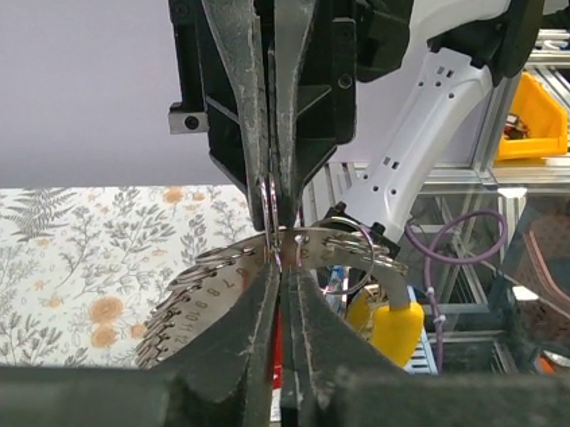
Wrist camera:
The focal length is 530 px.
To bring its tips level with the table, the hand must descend 39.0 cm.
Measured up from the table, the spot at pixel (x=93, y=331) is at 0.0 cm.
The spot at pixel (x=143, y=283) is 0.0 cm above the table.
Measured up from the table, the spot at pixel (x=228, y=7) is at 44.1 cm.
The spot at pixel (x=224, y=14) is 44.0 cm above the table.
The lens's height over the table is 50.0 cm.
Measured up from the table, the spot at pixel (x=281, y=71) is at 42.9 cm.
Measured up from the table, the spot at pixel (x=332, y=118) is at 39.2 cm.
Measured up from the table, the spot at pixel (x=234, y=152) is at 38.8 cm.
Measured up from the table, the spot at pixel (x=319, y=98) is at 40.3 cm.
